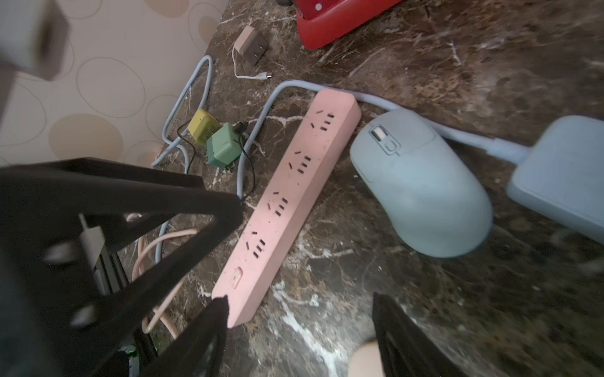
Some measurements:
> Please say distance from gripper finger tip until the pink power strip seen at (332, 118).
Looks like 14.7 cm.
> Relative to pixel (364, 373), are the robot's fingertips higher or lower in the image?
The robot's fingertips are higher in the image.
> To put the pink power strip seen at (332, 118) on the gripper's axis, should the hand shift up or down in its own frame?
Move up.
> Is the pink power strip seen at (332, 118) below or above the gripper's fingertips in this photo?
In the photo, the pink power strip seen at (332, 118) is above the gripper's fingertips.
